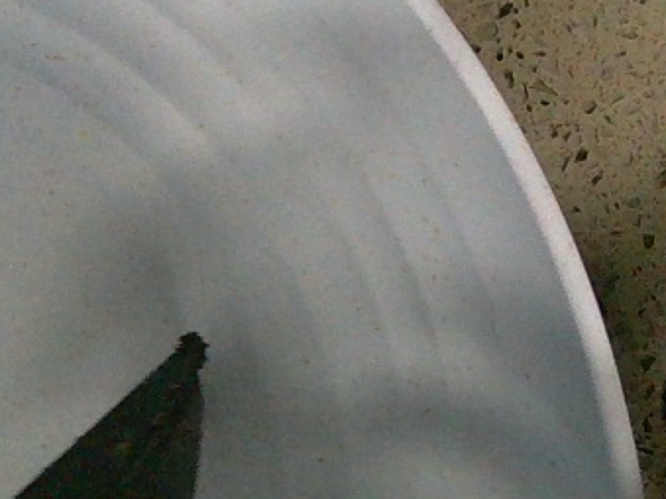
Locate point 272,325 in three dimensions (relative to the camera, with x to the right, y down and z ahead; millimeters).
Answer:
(-8, 10, 104)

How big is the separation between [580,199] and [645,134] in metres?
0.01

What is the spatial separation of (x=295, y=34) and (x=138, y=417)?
4.7 cm

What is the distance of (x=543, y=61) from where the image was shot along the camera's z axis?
106 millimetres

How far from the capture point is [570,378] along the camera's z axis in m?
0.08

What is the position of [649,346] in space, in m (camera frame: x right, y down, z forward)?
(0.042, 0.013, 0.104)

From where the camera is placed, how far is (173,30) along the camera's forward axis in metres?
0.10

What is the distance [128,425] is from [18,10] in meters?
0.06

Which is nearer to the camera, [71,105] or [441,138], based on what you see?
[441,138]

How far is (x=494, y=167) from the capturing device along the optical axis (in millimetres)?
77

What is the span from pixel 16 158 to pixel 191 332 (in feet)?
0.11

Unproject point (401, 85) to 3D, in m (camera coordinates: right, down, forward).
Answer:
(0.007, -0.018, 0.083)

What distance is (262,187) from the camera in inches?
4.12

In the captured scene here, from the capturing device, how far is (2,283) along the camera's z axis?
0.349 feet

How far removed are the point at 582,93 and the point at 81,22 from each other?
0.229ft

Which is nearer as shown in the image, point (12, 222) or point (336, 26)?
point (336, 26)

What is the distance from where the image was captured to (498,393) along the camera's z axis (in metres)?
0.09

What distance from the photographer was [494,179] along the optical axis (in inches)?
3.06

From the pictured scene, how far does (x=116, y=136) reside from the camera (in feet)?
0.35

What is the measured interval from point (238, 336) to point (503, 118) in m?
0.05

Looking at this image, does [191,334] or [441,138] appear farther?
[191,334]
